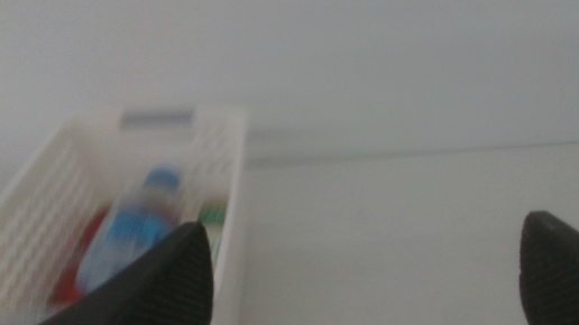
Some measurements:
The TCP must translate sideways to align with the bottle located at (141, 220), by 188 mm to the left.
In the gripper's forward direction, the gap from the tips to the bottle located at (141, 220) measures 293 mm.
